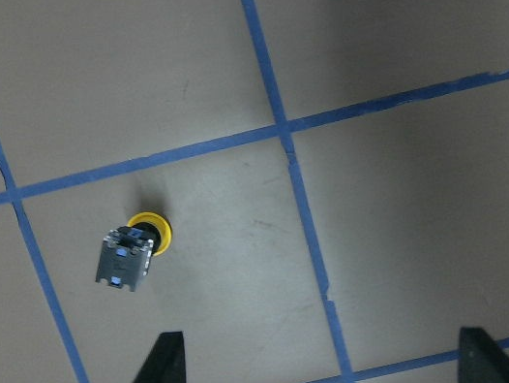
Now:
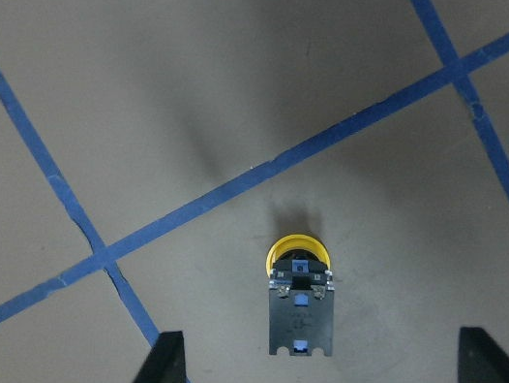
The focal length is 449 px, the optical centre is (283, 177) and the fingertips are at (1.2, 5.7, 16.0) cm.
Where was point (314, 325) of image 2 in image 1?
[127, 270]
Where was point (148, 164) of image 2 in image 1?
[59, 138]
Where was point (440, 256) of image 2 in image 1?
[247, 252]
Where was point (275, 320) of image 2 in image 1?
[102, 261]
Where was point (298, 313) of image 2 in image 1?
[117, 260]
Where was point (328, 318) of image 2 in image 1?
[138, 268]
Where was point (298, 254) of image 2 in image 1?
[141, 225]
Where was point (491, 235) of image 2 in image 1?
[285, 246]
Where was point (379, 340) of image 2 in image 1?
[195, 299]
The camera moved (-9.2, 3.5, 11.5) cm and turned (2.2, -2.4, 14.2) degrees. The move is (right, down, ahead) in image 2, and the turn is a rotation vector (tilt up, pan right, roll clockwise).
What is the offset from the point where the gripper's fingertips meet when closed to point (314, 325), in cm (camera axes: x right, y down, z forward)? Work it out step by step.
In image 1: (127, 270)
Lens distortion: small
Without the rotation = (127, 270) rotated by (-2.2, 2.4, -14.2) degrees = (176, 320)
Shift in x = 176 - 314 = -138 px
Pixels from centre = 176 - 283 = -107 px
Depth = (focal length * move right - pixels from centre * move ahead) / shift = (449 * (-9.2) - (-107) * 11.5) / (-138) = (-4130.8 - (-1230.5)) / (-138) = -2900.3 / (-138) = 21.0 cm
Right of the camera = (x - centre x) * depth / focal length = (314 - 283) * 21.0 / 449 = 1.4 cm
Down from the camera = (y - centre y) * depth / focal length = (325 - 177) * 21.0 / 449 = 6.9 cm
From the fingertips = (right, down, depth) - fingertips = (1.4, 6.9, 21.0) - (1.2, 5.7, 16.0) = (0.2, 1.2, 5.0) cm
Between the fingers? no
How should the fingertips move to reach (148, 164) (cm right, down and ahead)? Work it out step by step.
In image 1: (59, 138)
Lens distortion: small
Without the rotation = (59, 138) rotated by (-2.2, 2.4, -14.2) degrees = (81, 208)
Shift in x = 81 - 148 = -67 px
Pixels from centre = 81 - 283 = -202 px
Depth = (focal length * move right - pixels from centre * move ahead) / shift = (449 * (-9.2) - (-202) * 11.5) / (-67) = (-4130.8 - (-2323)) / (-67) = -1807.8 / (-67) = 27.0 cm
Right of the camera = (x - centre x) * depth / focal length = (148 - 283) * 27.0 / 449 = -8.1 cm
Down from the camera = (y - centre y) * depth / focal length = (164 - 177) * 27.0 / 449 = -0.8 cm
From the fingertips = (right, down, depth) - fingertips = (-8.1, -0.8, 27.0) - (1.2, 5.7, 16.0) = (-9.3, -6.5, 11.0) cm
Between the fingers? no
